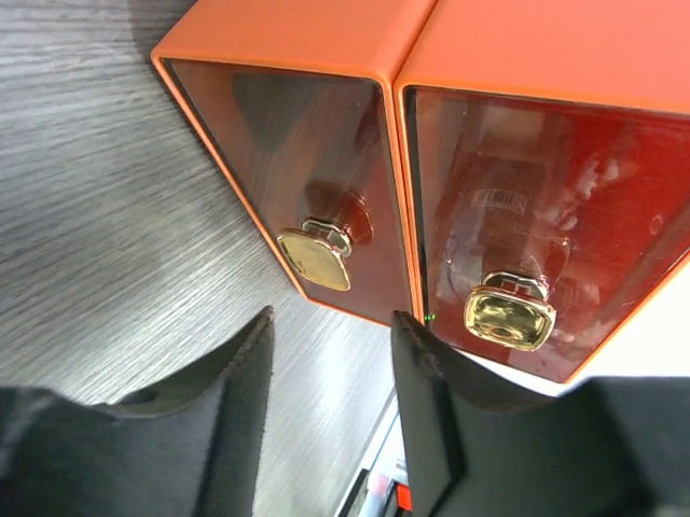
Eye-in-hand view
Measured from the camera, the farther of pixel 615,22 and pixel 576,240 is pixel 576,240.
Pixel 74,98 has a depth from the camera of 105 millimetres.
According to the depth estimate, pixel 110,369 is 138 millimetres from the camera.
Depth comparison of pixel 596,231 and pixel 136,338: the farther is pixel 136,338.
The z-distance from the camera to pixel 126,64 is 116 millimetres.
